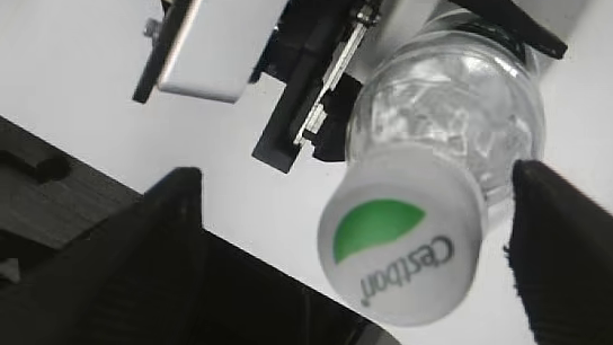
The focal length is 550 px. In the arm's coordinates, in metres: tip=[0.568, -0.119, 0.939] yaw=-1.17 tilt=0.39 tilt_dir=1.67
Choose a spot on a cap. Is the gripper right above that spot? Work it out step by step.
Cap: at (394, 250)
Going straight down, the gripper lands at: (358, 209)
Gap right in the picture ~ 0.014 m
Gap up in the picture ~ 0.005 m, ignoring height (the point only appears below the landing spot because of the viewpoint)
Picture right, in the arm's axes = (cos(yaw), sin(yaw)) = (cos(-1.17), sin(-1.17)) = (0.390, -0.921)
Picture up, in the arm's axes = (-sin(yaw), cos(yaw)) = (0.921, 0.390)
Move = gap right * picture right + gap up * picture up = 0.014 * (0.390, -0.921) + 0.005 * (0.921, 0.390) = (0.010, -0.011) m
Goal = tip + move = (0.568, -0.119) + (0.010, -0.011) = (0.578, -0.130) m
Length of the move = sqrt(0.010**2 + (-0.011)**2) = 0.015 m
Lined up (within 0.02 m)? 0.015 < 0.02, so yes
